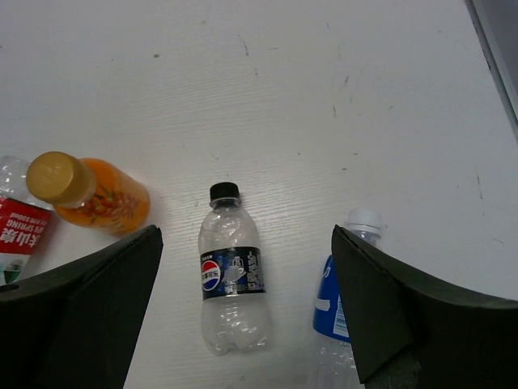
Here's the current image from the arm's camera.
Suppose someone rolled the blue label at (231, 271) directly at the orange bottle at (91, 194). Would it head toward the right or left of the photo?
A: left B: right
A
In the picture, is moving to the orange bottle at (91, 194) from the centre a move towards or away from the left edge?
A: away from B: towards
B
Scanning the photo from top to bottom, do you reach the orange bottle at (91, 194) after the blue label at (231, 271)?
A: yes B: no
B
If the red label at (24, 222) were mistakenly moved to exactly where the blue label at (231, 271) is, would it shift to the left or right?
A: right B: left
A
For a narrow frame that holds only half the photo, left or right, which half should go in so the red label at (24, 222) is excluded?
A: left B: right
B
